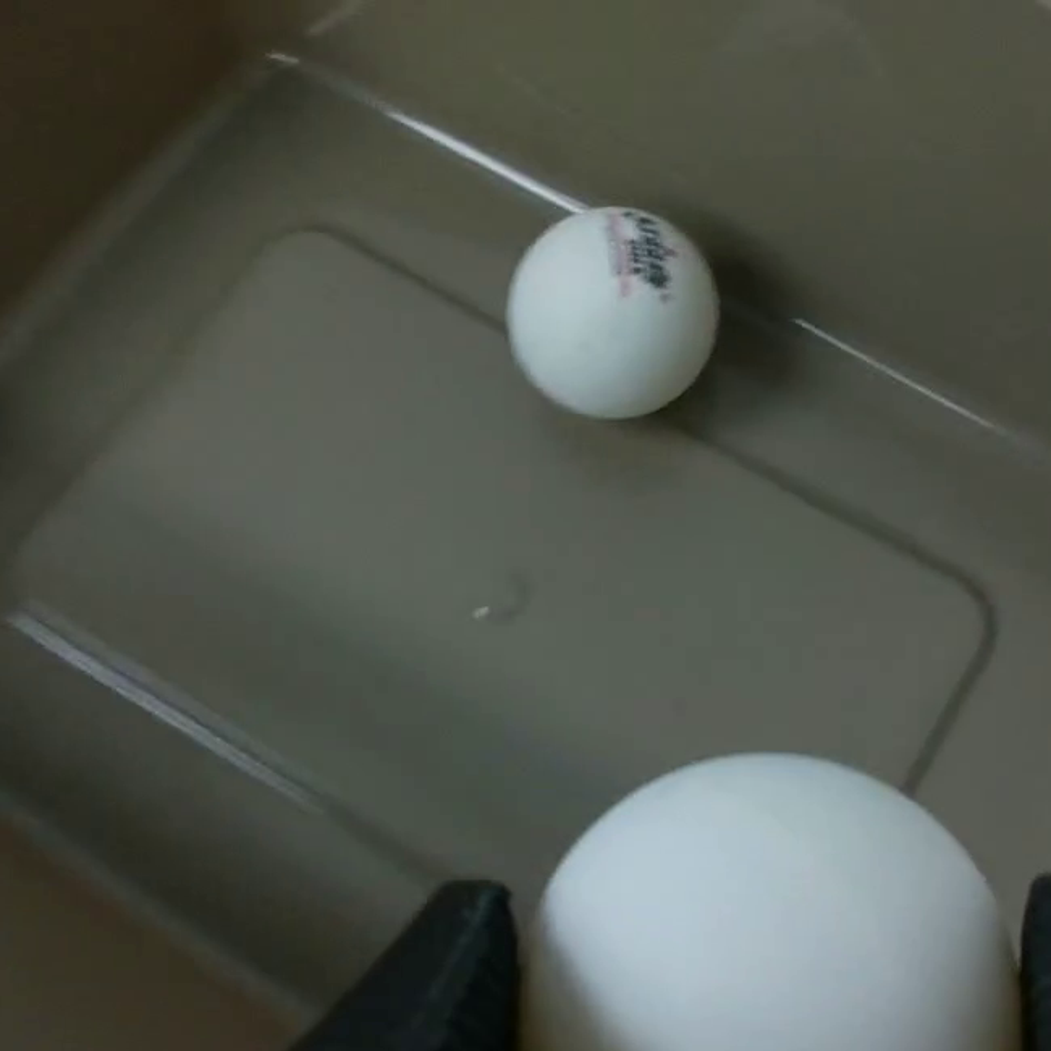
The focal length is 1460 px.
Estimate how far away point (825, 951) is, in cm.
10.2
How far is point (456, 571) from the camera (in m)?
0.288
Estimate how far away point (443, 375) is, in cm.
30.4
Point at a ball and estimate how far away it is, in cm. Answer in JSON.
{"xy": [768, 980], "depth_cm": 10.1}
